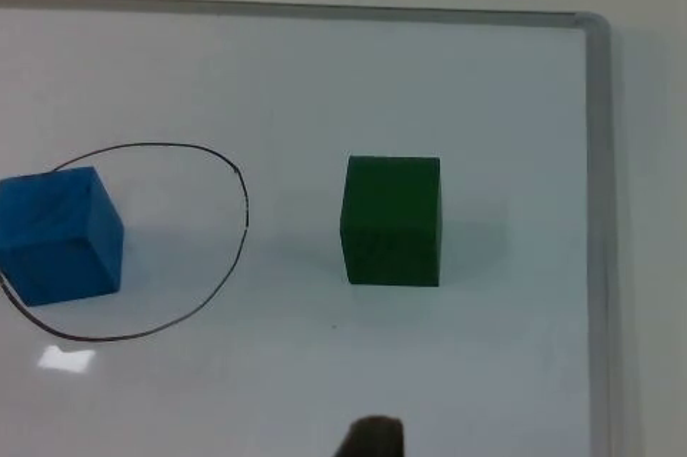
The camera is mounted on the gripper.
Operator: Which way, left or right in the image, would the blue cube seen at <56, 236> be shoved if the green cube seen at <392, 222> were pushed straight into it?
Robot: left
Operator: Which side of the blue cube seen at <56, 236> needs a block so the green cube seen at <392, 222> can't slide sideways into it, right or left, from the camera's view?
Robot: right
